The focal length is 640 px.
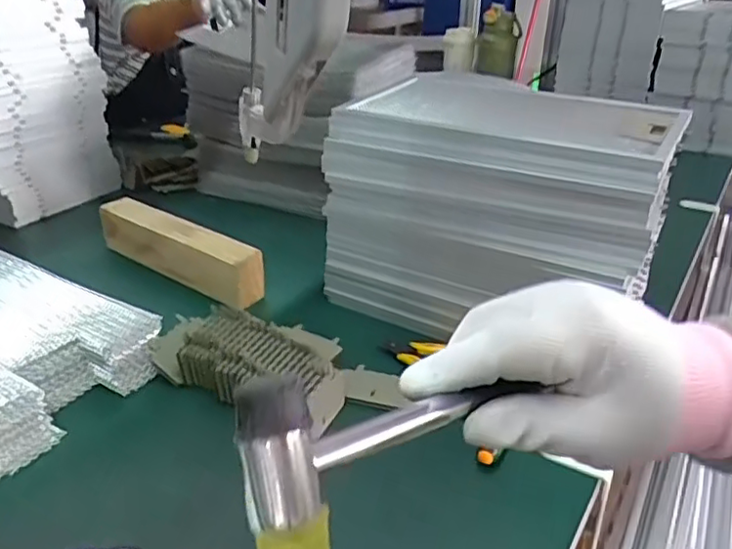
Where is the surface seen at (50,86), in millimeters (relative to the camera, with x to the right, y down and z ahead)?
(-473, -282, 957)

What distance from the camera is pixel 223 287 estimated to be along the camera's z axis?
77.0cm

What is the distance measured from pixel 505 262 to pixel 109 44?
4.218 feet

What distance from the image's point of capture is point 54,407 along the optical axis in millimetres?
606

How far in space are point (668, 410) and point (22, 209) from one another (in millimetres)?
962

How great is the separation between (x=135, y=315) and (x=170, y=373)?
0.075 m

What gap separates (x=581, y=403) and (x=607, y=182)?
0.343 metres

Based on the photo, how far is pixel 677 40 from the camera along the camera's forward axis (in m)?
1.288

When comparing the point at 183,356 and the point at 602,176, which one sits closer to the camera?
the point at 602,176

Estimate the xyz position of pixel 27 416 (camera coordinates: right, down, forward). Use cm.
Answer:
(-29.4, 12.4, 55.6)

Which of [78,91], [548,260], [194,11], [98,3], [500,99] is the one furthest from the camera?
[98,3]

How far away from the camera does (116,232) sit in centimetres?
87.7

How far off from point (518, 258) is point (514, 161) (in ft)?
0.325

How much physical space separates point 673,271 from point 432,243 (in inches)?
28.01

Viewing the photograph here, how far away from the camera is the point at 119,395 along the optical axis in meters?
0.631

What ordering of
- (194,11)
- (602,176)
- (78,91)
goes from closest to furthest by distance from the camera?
(602,176) → (78,91) → (194,11)

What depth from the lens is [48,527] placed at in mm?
517

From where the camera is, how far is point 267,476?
7.99 inches

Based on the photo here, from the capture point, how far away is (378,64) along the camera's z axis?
99.5 centimetres

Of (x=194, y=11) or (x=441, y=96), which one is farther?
(x=194, y=11)

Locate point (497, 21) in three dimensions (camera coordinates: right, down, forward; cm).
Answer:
(30.0, -57.5, 145.2)

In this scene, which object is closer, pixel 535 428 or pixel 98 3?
pixel 535 428

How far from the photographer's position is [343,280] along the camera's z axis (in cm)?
76.0
